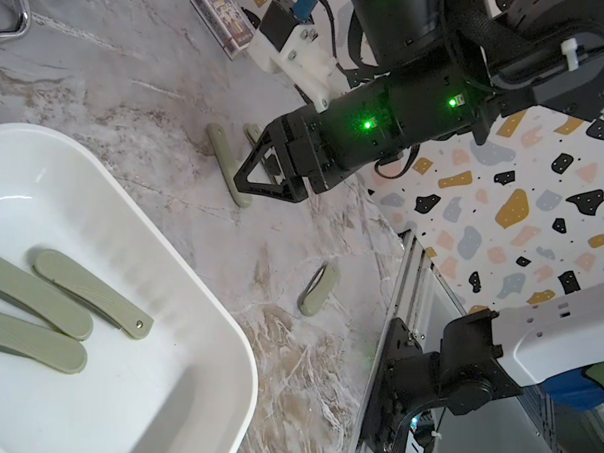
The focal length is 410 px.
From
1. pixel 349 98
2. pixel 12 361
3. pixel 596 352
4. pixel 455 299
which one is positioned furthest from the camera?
pixel 455 299

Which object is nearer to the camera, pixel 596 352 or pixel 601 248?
pixel 596 352

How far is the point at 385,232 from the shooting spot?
2.332 ft

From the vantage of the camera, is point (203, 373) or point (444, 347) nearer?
point (203, 373)

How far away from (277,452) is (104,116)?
33.4cm

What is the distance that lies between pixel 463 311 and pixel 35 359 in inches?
30.16

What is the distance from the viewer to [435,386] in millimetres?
491

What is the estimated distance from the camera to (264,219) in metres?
0.49

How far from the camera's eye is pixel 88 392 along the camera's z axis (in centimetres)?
25.8

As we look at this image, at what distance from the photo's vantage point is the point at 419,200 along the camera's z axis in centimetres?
76.4

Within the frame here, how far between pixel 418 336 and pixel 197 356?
1.395 feet

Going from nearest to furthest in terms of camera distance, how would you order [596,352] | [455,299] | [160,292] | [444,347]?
[160,292] < [596,352] < [444,347] < [455,299]

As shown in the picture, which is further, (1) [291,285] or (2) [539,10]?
(1) [291,285]

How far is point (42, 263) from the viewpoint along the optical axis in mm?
261

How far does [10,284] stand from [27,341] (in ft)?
0.12

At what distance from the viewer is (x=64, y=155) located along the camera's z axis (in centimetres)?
26.0

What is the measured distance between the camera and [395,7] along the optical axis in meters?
0.28

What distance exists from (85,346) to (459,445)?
0.57m

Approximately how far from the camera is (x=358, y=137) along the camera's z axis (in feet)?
1.12

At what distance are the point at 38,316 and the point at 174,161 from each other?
20.6 cm

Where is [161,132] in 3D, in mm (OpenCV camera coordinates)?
(-146, -89, 418)

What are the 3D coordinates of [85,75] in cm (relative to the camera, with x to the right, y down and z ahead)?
(-20.2, -13.0, 37.2)

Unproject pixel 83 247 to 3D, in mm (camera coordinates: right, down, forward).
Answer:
(-167, 15, 293)
